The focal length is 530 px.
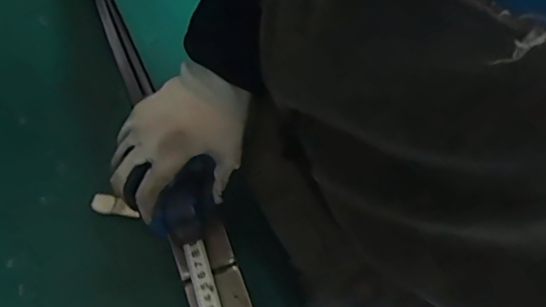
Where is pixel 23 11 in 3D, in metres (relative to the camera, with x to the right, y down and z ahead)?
(-0.297, -0.168, 0.632)

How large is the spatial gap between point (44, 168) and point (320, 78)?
1.354ft

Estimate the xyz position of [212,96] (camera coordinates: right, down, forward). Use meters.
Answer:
(-0.046, -0.043, 0.404)

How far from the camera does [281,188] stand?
39.7cm

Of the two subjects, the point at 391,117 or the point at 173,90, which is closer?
the point at 391,117

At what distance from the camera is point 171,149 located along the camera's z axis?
38.6 centimetres

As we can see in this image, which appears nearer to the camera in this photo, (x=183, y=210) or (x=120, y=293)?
(x=183, y=210)

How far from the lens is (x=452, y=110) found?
18.3 centimetres

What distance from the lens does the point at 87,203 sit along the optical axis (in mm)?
535

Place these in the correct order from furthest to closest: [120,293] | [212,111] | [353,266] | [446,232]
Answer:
[120,293] → [212,111] → [353,266] → [446,232]

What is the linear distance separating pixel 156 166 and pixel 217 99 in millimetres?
69

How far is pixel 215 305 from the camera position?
0.426 metres

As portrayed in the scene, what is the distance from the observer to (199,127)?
15.63 inches

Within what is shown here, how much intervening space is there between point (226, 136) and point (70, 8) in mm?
368

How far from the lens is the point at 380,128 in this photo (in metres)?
0.223

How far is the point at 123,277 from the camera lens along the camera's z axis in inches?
20.25

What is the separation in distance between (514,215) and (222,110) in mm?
250

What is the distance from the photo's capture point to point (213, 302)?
1.399 feet

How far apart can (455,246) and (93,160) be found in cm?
42.5

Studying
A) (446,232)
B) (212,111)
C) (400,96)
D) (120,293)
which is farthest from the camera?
(120,293)

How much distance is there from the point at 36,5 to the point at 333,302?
0.501 metres

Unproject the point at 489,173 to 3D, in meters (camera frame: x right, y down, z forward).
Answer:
(0.076, 0.007, 0.188)

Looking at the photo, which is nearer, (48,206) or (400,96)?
(400,96)
